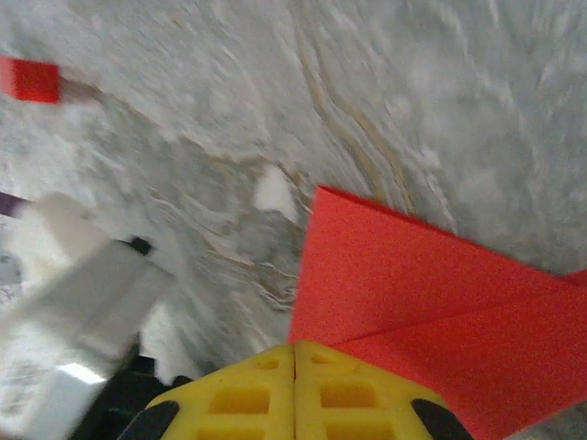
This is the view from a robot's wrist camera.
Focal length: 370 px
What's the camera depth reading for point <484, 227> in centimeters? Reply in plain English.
Maybe 8.4 centimetres.
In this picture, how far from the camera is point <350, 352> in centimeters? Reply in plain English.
Roughly 11.3 centimetres.
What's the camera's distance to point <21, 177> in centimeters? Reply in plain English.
That's 44.3 centimetres.
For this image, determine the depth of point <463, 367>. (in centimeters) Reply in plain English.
About 8.8 centimetres from the camera.
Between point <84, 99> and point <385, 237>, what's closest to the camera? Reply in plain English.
Point <385, 237> sits closer.
